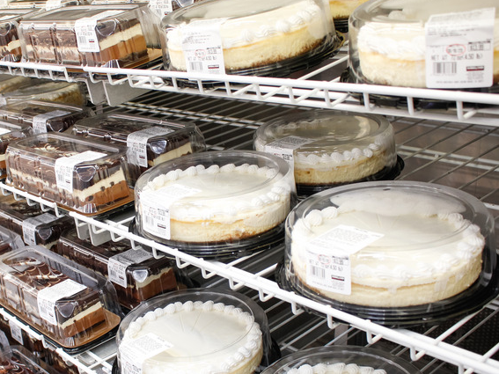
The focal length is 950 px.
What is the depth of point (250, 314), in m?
1.806
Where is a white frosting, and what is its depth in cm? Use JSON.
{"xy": [404, 239], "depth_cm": 139.8}
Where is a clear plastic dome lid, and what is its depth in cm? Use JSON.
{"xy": [389, 246], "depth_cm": 136.4}
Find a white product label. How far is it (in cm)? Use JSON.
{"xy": [459, 49], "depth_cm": 119.9}
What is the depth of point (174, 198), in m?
1.642
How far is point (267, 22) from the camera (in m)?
1.513
